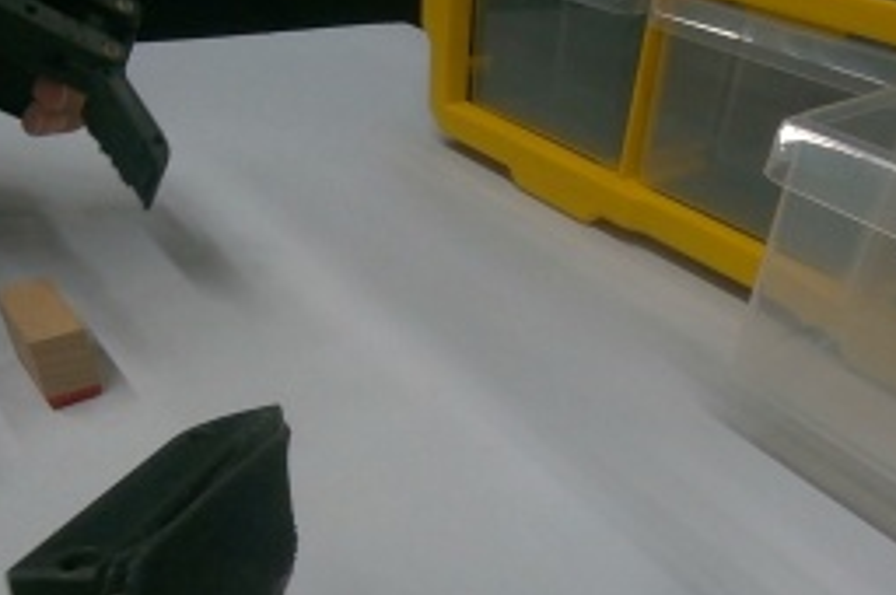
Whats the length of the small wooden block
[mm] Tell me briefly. The object referred to as the small wooden block is roughly 40 millimetres long.
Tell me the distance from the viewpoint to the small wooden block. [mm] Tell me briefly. Looking through the camera, the small wooden block is about 212 millimetres away.
